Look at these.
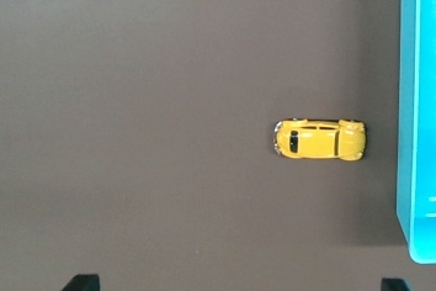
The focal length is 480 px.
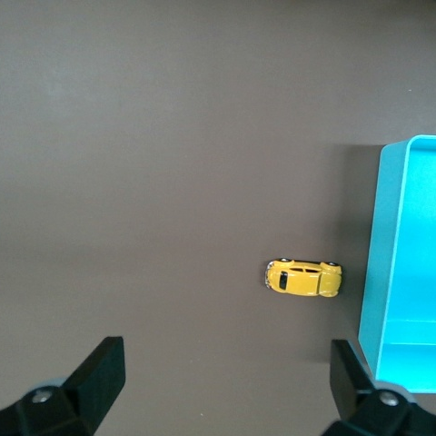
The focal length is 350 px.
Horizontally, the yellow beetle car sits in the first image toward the right.
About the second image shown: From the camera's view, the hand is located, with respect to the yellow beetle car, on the left.
